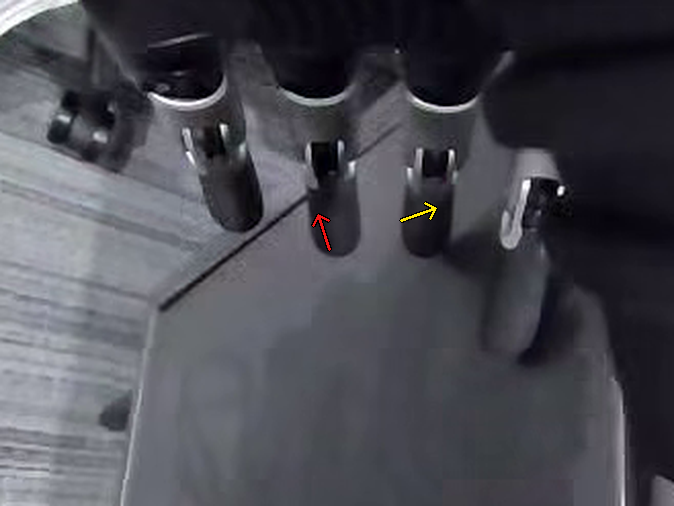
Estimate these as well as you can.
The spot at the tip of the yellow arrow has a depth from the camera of 14.8 centimeters.
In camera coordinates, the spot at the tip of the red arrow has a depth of 15.6 centimeters.
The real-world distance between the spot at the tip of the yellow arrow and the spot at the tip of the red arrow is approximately 2.9 centimeters.
